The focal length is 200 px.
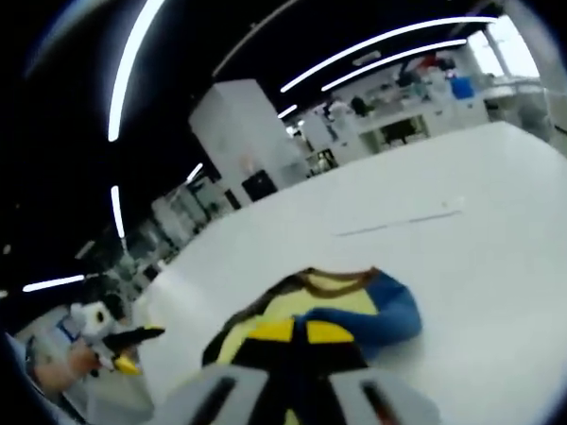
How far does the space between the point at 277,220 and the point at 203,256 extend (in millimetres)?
483

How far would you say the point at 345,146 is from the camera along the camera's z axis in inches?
83.96

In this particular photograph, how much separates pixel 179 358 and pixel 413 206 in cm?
64.1

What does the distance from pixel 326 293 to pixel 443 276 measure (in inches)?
7.30

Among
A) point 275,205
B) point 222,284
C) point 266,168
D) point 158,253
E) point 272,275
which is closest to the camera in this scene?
point 272,275

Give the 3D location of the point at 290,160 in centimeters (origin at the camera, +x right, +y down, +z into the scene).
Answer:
(9.3, -73.1, 269.8)

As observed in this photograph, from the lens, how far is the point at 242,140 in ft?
8.984

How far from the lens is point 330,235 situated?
1.530 ft

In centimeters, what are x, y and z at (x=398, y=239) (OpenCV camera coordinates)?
(20.7, 4.6, 31.4)

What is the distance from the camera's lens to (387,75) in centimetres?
434.4

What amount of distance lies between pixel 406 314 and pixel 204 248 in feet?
3.764

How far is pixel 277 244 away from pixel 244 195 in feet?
8.985

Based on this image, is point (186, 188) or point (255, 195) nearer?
point (255, 195)

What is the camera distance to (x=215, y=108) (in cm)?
264.6

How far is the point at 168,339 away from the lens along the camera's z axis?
1.374 feet

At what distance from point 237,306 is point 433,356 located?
0.396 meters

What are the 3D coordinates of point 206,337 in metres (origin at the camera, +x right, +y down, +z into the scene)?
(-0.178, 0.275, 0.356)

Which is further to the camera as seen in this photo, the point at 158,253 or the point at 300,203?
the point at 158,253

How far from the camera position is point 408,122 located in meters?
2.347

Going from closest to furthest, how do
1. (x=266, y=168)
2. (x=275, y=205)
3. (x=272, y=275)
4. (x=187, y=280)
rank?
(x=272, y=275) < (x=187, y=280) < (x=275, y=205) < (x=266, y=168)

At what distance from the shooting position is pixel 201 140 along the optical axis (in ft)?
10.107

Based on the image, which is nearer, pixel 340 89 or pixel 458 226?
pixel 458 226

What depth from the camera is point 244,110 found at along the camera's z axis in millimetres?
2719
